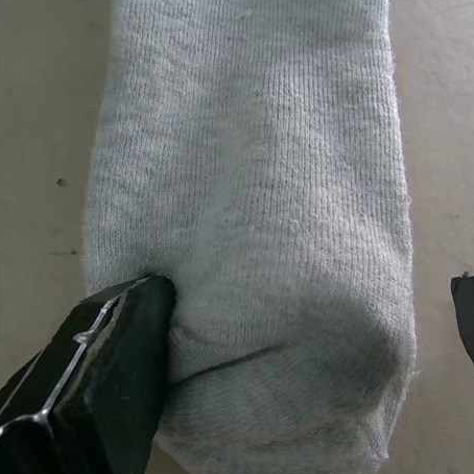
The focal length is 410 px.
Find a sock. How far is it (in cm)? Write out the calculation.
Position in the image: (249, 173)
Edges: (86, 246), (410, 246)
Apparent size = 410 - 86 = 324 px
True size ~ 7.3 cm
Distance from the camera = focal length * true size / apparent size = 410 * 7.3 / 324 = 9.2 cm
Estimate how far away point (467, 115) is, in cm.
12.6
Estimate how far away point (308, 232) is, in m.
0.081
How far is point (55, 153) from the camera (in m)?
0.098
